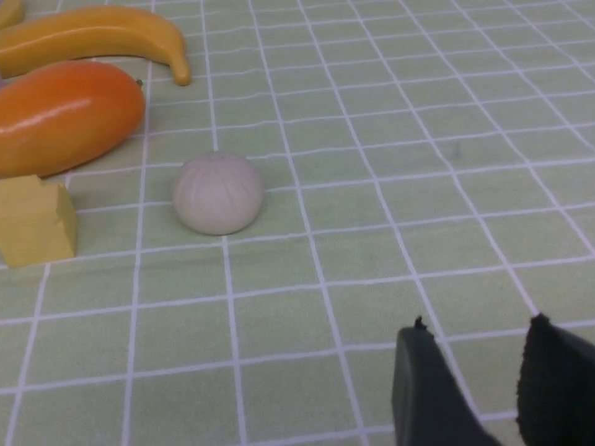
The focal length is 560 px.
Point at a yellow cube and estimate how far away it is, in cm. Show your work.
Position in the image: (31, 215)
Edges: (24, 177), (39, 263)
Apparent span = sqrt((39 - 24)^2 + (263 - 177)^2) = 87 px
Physical span ≈ 4.8 cm
Depth = focal length * physical span / apparent span = 560 * 4.8 / 87 = 30.9 cm
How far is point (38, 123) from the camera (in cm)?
34.4
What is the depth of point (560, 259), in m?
0.30
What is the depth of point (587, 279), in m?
0.29
